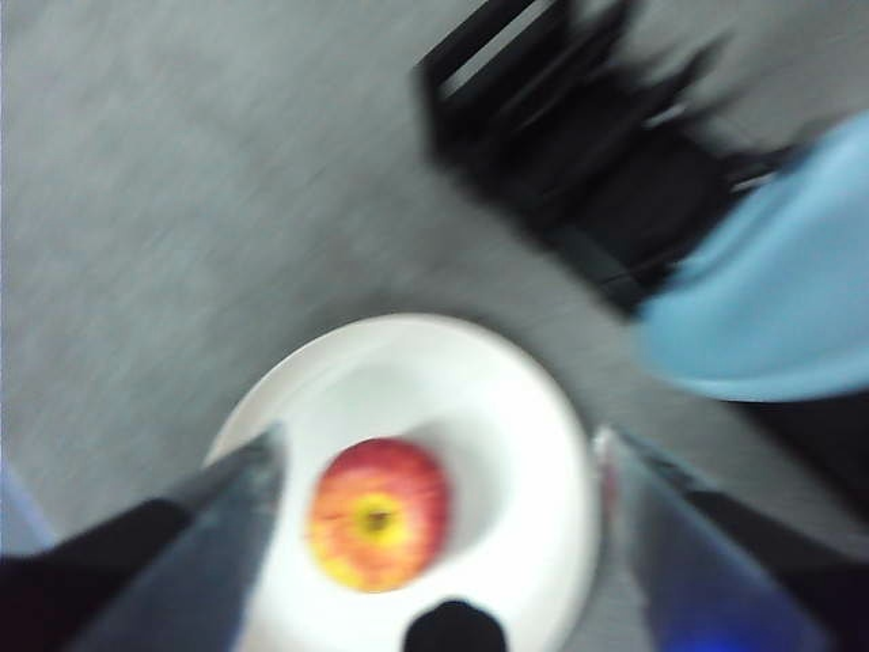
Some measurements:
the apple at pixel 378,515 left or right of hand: left
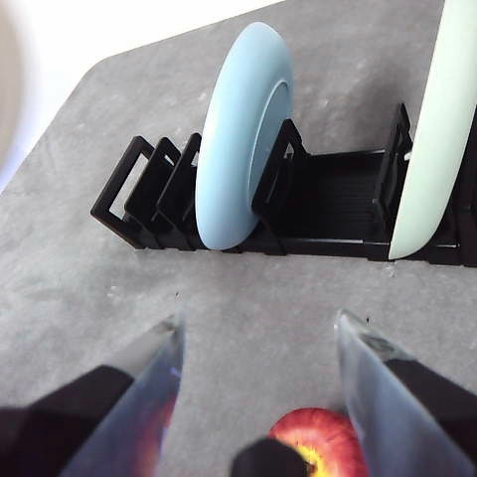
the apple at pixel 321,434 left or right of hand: right
